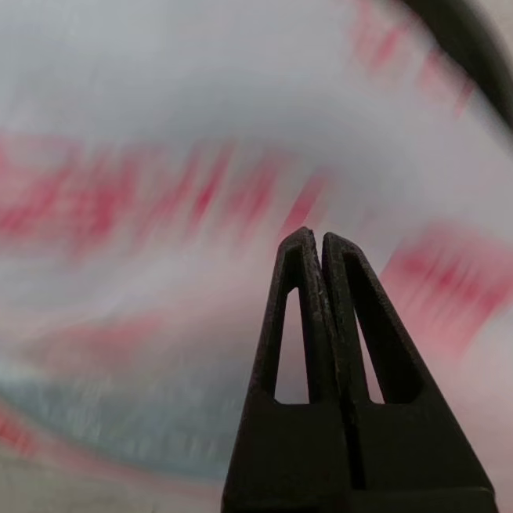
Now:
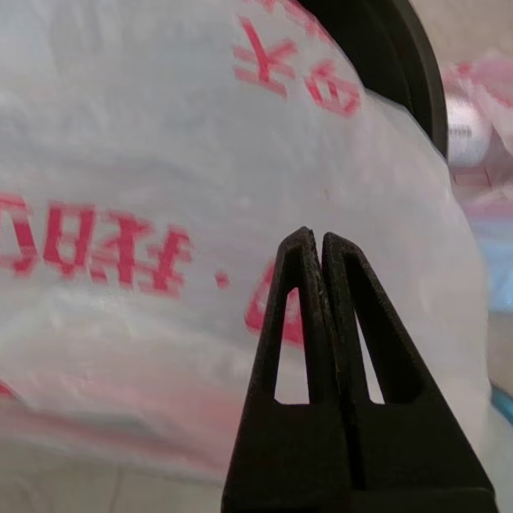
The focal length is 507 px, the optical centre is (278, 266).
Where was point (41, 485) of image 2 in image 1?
out of view
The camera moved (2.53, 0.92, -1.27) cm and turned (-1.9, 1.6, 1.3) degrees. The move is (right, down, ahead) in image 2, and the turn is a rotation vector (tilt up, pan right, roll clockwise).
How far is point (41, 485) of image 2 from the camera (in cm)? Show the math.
Match in image 1: out of view, so can't triangulate
Depth ≈ 41.6 cm
